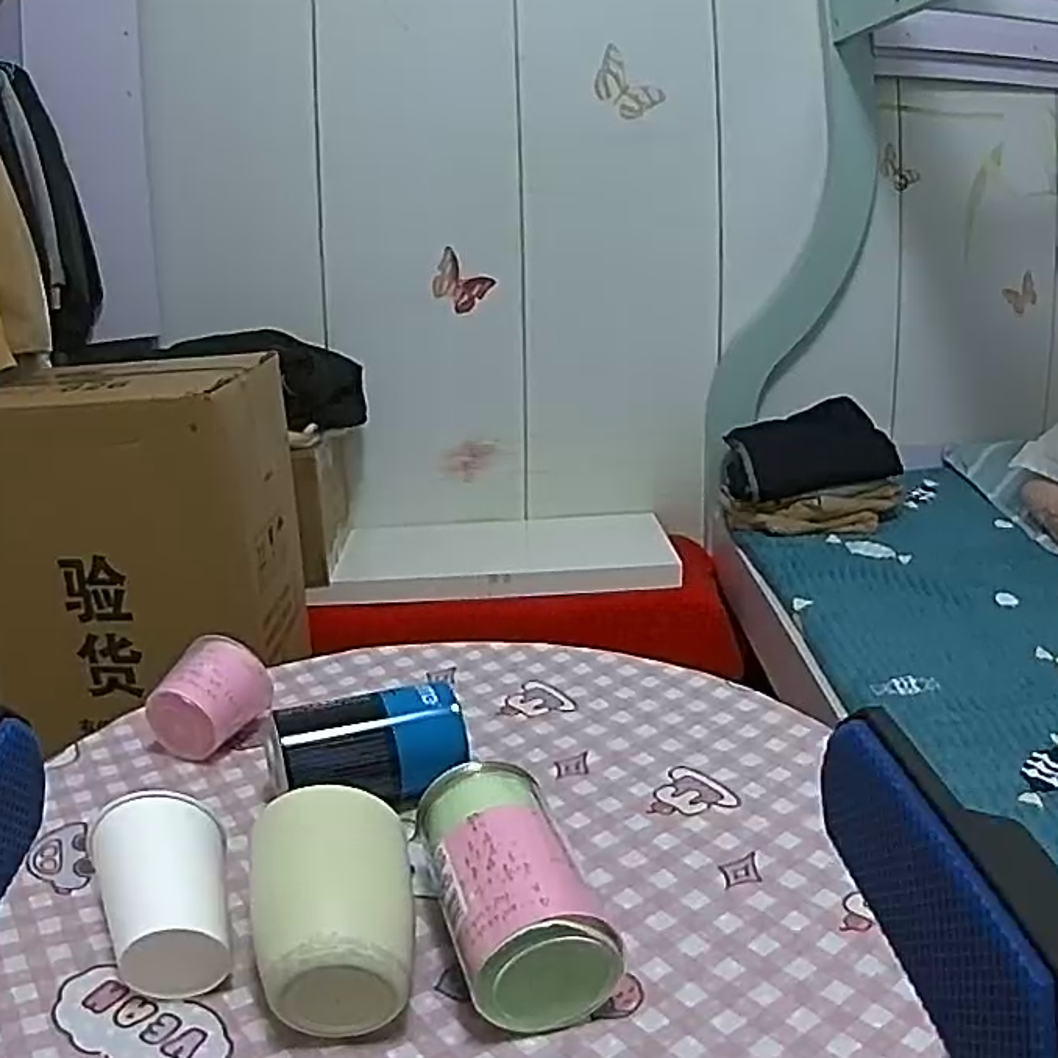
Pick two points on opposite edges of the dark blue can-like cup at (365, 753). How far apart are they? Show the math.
Real size: about 10.6 cm
Opposite edges: (286, 770), (466, 733)
Size in pixels = sqrt((466 - 286)^2 + (770 - 733)^2) = 184 px
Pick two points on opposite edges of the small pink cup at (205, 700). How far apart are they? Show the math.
Real size: about 6.8 cm
Opposite edges: (170, 670), (247, 737)
Size in pixels = sqrt((247 - 170)^2 + (737 - 670)^2) = 102 px
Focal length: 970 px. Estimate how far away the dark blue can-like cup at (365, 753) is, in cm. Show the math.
Depth = focal length * real size / size in pixels = 970 * 10.6 / 184 = 55.9 cm
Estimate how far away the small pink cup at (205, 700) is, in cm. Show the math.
Depth = focal length * real size / size in pixels = 970 * 6.8 / 102 = 64.7 cm
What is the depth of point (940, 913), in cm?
7.7
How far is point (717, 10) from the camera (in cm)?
174.4
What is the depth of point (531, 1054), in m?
0.35
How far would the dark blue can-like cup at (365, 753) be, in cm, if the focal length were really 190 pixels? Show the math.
Depth = focal length * real size / size in pixels = 190 * 10.6 / 184 = 10.9 cm
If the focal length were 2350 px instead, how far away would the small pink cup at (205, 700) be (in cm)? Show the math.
Depth = focal length * real size / size in pixels = 2350 * 6.8 / 102 = 156.7 cm
